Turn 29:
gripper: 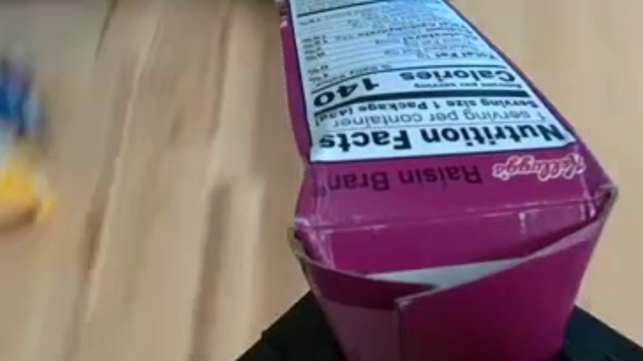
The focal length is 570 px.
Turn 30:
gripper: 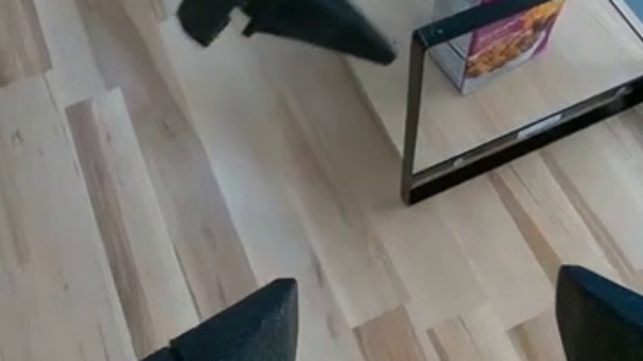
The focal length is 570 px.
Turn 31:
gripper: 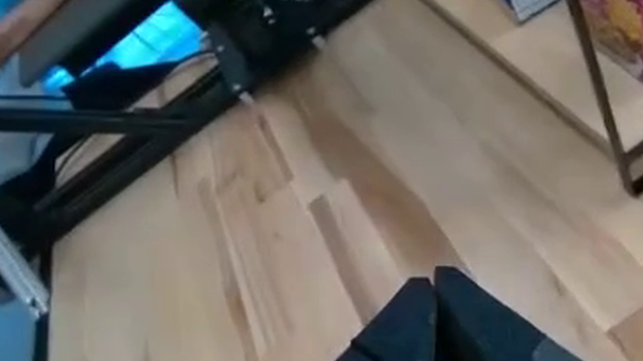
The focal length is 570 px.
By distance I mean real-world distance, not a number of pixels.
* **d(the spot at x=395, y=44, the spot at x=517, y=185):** 0.243 meters
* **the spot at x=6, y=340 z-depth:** 2.335 meters
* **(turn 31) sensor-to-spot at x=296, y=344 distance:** 0.440 meters
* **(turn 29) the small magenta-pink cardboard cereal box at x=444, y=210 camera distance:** 0.061 meters
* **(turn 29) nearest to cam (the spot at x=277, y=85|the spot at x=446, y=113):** the spot at x=446, y=113
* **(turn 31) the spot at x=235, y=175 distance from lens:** 0.615 meters
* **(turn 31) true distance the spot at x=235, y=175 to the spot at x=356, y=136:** 0.147 meters
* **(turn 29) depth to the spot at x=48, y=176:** 0.518 meters
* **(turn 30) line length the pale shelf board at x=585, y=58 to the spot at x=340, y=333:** 0.251 meters
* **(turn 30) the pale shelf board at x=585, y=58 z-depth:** 0.383 meters
